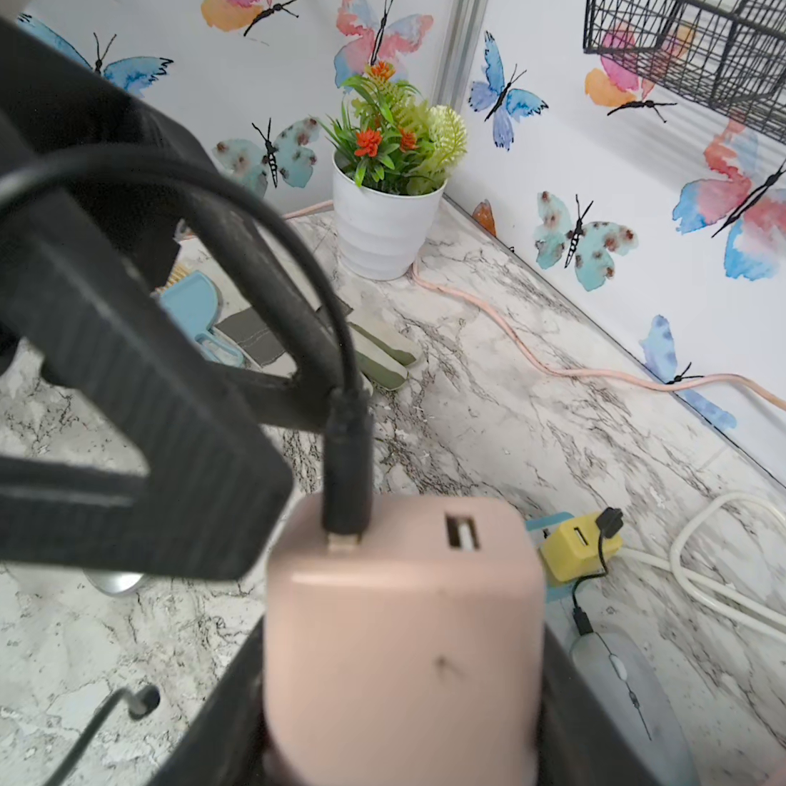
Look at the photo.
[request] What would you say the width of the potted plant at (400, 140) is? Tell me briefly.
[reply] The potted plant at (400, 140) has a width of 119 mm.
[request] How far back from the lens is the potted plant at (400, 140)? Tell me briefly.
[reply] The potted plant at (400, 140) has a depth from the camera of 476 mm.
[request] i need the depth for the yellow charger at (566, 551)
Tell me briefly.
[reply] The estimated depth of the yellow charger at (566, 551) from the camera is 313 mm.
